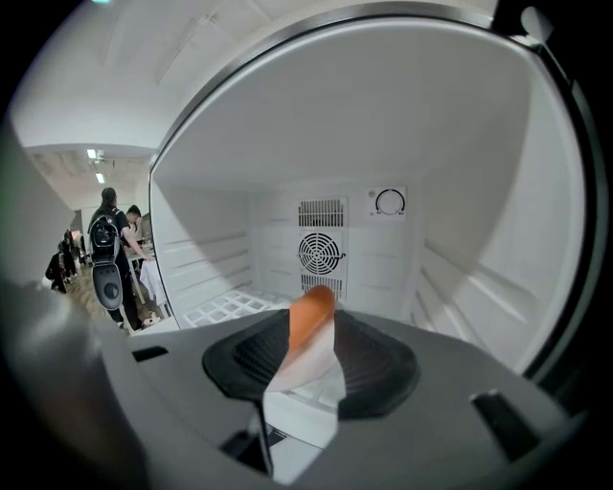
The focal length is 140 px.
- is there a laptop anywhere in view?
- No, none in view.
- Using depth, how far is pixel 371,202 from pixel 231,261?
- 11.6 in.
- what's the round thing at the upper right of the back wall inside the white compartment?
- It looks like a round control dial on a white panel.
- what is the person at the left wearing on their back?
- A black backpack is on the person's back.
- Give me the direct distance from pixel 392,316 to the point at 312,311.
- 6.6 in.
